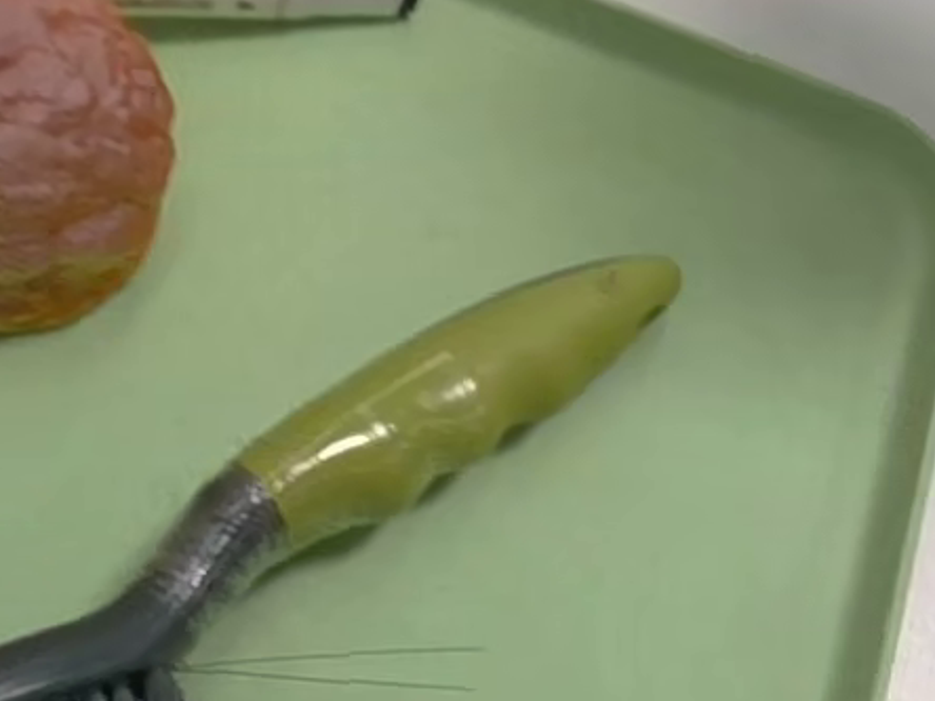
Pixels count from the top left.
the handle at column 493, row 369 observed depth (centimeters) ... 28
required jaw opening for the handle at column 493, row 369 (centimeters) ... 3
